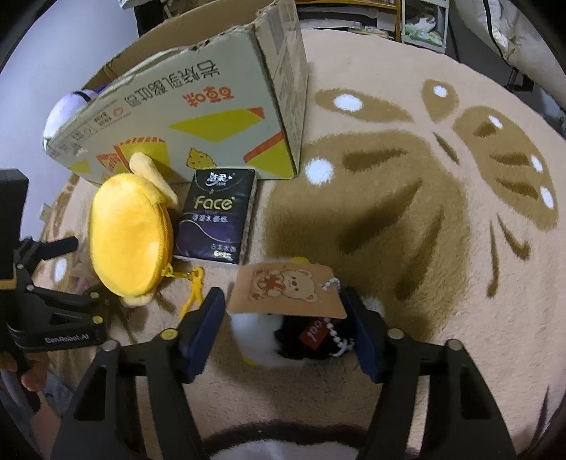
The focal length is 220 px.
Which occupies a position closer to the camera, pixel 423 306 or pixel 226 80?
pixel 226 80

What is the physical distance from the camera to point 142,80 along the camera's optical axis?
65 millimetres

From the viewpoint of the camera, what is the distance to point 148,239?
0.116 meters

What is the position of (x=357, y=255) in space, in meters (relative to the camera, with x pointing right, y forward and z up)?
(0.045, 0.124, -0.012)

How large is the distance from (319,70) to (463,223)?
0.711 ft

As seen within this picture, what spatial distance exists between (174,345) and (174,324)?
77mm

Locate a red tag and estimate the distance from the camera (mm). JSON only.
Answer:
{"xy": [313, 333], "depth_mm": 83}

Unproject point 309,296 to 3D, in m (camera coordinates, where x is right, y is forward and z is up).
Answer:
(0.012, 0.093, -0.027)

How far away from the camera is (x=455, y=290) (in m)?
0.101

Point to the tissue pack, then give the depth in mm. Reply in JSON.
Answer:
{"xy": [215, 216], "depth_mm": 129}

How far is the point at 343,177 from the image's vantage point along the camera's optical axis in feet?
0.465

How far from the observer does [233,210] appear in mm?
129

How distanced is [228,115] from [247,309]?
0.091 metres

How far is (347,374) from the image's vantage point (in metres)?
0.100

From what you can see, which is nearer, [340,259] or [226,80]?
[226,80]

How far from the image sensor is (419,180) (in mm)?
129

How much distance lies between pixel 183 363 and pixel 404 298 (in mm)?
117

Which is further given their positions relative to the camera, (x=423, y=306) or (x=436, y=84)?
(x=436, y=84)

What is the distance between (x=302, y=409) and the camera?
9.7 cm
